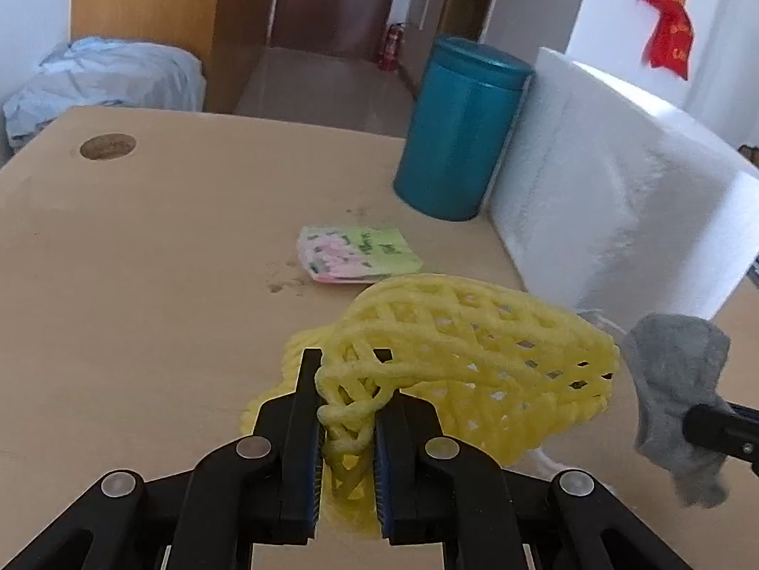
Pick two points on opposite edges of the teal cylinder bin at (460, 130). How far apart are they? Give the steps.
True size ≈ 8.1 cm
Edge pixels: (411, 113), (504, 148)
Apparent size = √((504 − 411)² + (148 − 113)²) = 99 px
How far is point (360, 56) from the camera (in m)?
3.727
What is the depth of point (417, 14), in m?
3.210
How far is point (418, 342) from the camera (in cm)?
8.8
